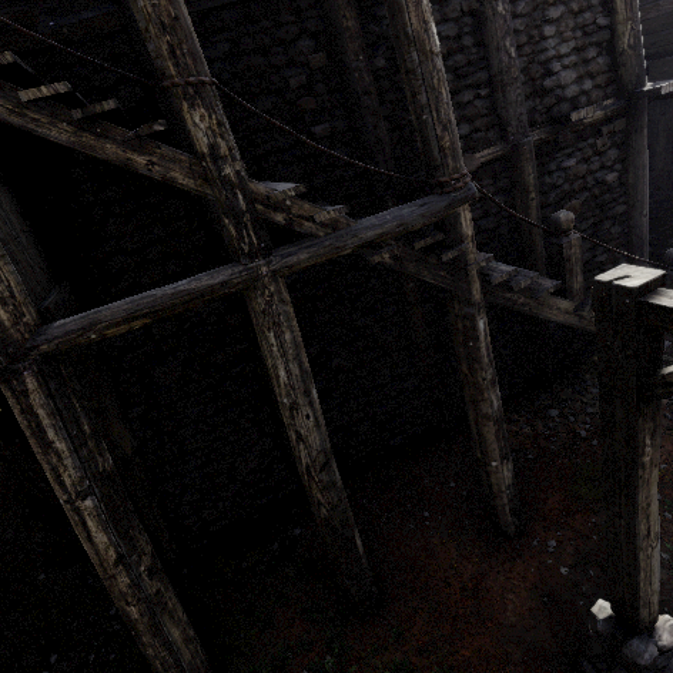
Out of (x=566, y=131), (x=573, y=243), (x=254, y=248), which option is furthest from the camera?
(x=566, y=131)

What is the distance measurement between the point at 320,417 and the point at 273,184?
2713 mm

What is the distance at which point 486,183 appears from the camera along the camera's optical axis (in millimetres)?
7570

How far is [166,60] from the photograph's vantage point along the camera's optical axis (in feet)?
12.1

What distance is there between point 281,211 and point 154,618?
15.3 feet

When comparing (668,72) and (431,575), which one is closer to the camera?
(431,575)

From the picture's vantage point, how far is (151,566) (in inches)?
201

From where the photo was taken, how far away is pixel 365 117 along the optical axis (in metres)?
6.50

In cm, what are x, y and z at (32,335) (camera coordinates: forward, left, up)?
(398, 274, 1)

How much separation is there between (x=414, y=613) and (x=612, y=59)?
30.3 ft

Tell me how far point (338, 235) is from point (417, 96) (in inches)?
63.7

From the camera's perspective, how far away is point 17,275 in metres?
3.96

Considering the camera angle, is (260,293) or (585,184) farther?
(585,184)

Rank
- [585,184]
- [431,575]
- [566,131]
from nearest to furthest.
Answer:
1. [431,575]
2. [566,131]
3. [585,184]

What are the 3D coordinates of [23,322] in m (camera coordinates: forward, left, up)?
(3.92, 2.78, 0.13)

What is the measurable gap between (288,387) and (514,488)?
3.81 metres

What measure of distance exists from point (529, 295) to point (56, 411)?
5.42m

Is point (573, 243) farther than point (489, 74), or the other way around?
point (489, 74)

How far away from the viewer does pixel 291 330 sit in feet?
15.7

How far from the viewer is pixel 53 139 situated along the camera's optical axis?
3.63m

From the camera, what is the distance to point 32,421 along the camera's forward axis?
4.13 meters

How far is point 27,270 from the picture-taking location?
4539mm

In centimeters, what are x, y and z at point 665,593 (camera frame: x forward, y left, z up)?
(595, -404, -317)
